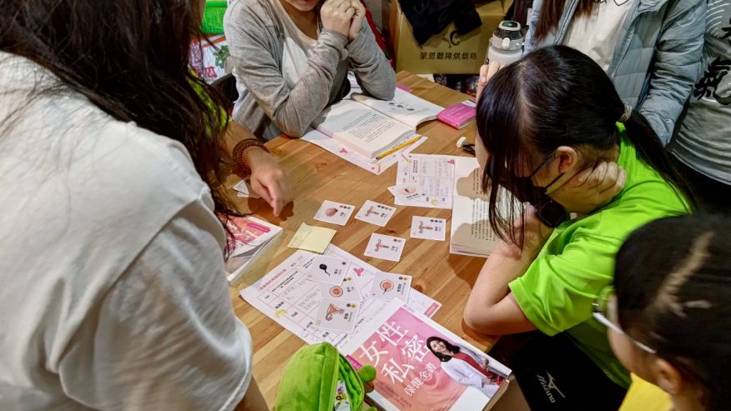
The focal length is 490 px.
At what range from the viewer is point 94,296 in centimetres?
39

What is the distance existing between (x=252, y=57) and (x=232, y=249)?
699 mm

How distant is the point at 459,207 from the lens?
51.9 inches

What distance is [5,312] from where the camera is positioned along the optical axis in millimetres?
402

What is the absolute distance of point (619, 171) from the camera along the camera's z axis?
100 centimetres

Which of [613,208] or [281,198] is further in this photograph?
[281,198]

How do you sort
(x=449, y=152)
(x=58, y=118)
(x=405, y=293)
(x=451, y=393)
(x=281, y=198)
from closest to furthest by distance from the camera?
(x=58, y=118) < (x=451, y=393) < (x=405, y=293) < (x=281, y=198) < (x=449, y=152)

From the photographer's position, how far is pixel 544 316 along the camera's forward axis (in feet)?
3.14

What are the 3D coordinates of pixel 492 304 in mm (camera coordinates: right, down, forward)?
(261, 203, 996)

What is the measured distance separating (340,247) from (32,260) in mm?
836

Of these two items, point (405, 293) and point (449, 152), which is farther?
point (449, 152)

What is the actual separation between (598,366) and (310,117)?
1074 millimetres

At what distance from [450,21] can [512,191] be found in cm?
178

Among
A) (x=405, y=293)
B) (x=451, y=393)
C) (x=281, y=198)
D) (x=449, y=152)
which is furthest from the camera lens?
(x=449, y=152)

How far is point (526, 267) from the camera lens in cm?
106

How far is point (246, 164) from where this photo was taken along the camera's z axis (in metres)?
1.42

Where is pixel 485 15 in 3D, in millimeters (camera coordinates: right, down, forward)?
(647, -1027, 2620)

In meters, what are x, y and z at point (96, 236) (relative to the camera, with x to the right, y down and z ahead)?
(-0.21, 0.02, 0.38)

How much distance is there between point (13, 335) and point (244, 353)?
215 mm

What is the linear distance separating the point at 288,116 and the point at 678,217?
116 centimetres

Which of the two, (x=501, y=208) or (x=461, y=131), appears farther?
(x=461, y=131)

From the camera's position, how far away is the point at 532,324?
0.99 meters

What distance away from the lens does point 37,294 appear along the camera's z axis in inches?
15.2
